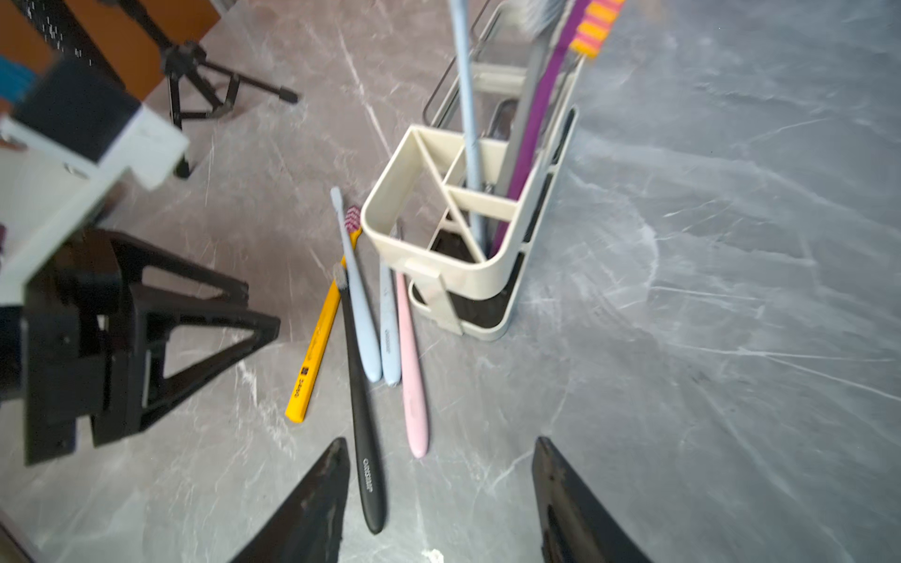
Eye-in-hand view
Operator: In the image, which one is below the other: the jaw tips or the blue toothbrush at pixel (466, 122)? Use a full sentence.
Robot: In the image, the jaw tips are below the blue toothbrush at pixel (466, 122).
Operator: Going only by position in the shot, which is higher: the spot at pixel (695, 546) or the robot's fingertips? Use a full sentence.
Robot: In the shot, the robot's fingertips appear higher than the spot at pixel (695, 546).
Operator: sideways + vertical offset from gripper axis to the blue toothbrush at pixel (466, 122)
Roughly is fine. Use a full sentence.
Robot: For a straight-on approach to the blue toothbrush at pixel (466, 122), shift the end effector 1 cm to the right and 8 cm up.
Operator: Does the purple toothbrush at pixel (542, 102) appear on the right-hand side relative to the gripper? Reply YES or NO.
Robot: YES
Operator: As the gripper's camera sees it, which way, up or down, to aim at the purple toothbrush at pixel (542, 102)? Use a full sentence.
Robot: In my own camera frame, to point at the purple toothbrush at pixel (542, 102) I have to go up.
